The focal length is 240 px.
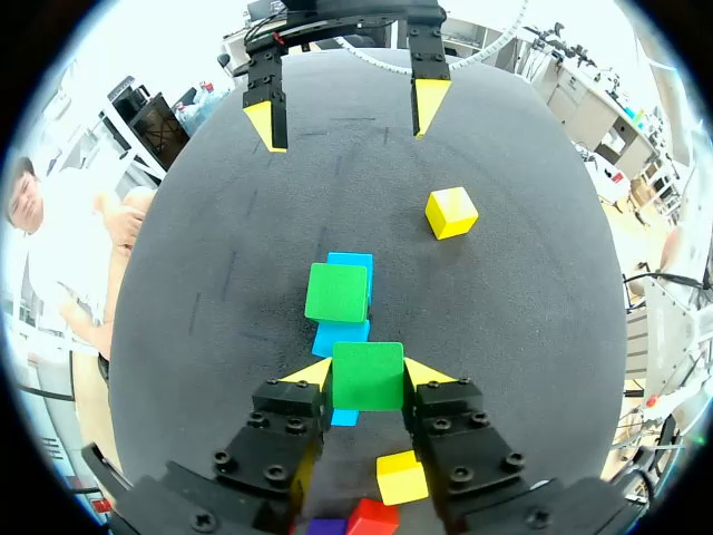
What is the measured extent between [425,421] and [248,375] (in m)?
0.151

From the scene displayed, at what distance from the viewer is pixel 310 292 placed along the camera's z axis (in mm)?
119

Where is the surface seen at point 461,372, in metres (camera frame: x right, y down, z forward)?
(0.071, 0.075, 0.154)

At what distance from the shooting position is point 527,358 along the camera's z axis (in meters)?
0.153

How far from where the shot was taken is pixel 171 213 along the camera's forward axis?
219 millimetres

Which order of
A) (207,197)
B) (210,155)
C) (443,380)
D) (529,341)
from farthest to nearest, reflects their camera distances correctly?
(210,155)
(207,197)
(529,341)
(443,380)

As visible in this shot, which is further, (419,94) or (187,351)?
(187,351)

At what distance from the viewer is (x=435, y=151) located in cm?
22.9

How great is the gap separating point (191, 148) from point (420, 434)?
0.451m

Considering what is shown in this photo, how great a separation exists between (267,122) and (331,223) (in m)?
0.104

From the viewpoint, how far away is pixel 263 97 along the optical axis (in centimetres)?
10.7

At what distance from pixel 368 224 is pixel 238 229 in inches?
4.99

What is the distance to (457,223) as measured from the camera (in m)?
0.169

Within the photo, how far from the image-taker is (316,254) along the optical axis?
19.1cm

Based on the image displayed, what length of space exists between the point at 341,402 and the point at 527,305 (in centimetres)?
17.1

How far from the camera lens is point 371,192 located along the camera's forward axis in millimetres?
210

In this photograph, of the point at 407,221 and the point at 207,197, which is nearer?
the point at 407,221

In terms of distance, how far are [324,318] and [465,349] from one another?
11.2 centimetres

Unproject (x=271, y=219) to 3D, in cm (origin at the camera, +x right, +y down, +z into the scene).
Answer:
(-9.0, -5.0, 20.5)

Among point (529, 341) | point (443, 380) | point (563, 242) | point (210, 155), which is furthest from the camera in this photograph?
point (210, 155)

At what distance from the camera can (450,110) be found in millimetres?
260

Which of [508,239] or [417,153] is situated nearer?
[508,239]

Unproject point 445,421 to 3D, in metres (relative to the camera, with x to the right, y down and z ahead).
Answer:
(0.025, 0.048, 0.061)
